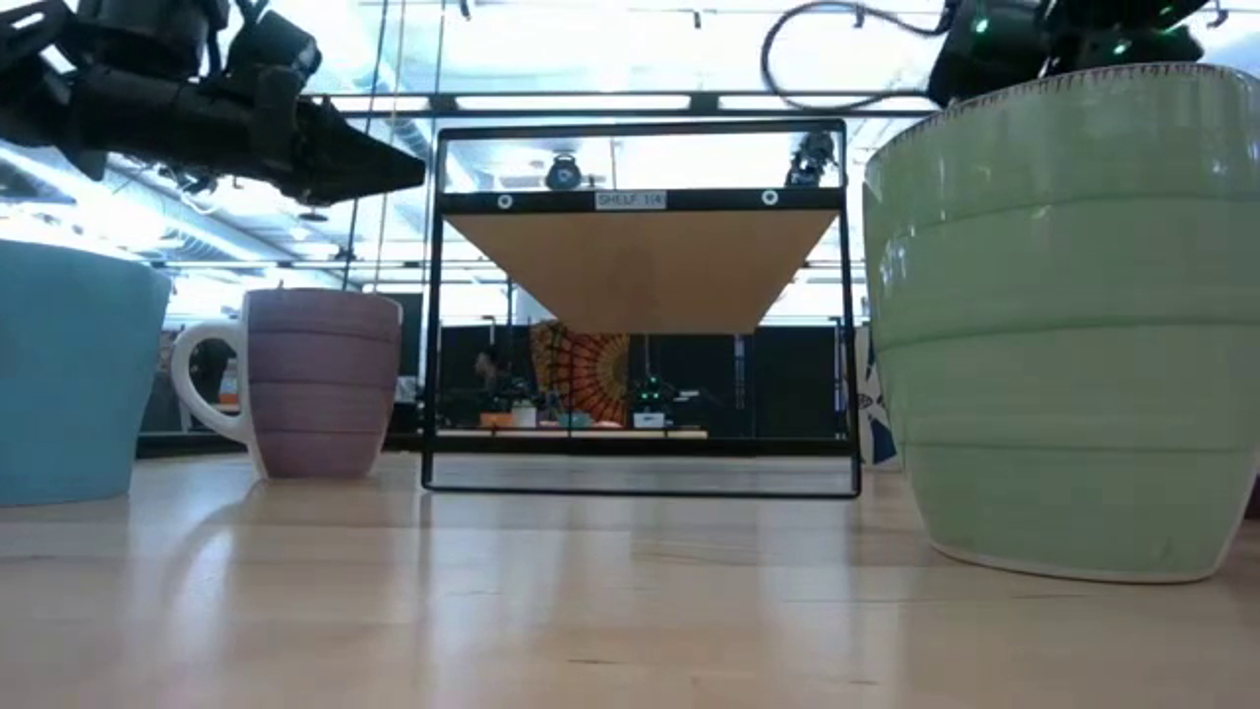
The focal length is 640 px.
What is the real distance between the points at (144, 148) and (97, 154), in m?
0.03
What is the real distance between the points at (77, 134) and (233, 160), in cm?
8.5
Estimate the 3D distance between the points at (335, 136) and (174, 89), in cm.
9.9
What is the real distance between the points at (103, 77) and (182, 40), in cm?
5.4
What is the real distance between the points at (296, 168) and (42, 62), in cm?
16.4
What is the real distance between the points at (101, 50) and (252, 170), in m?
0.11
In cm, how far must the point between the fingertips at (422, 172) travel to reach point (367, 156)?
4.8
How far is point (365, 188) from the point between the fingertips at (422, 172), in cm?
4.8
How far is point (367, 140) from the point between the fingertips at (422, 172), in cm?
5.0
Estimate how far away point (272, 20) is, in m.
0.43
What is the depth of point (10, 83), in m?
0.39
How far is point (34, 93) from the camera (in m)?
0.39
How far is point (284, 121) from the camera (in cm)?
37.6
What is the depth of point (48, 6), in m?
0.39
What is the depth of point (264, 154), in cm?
37.6
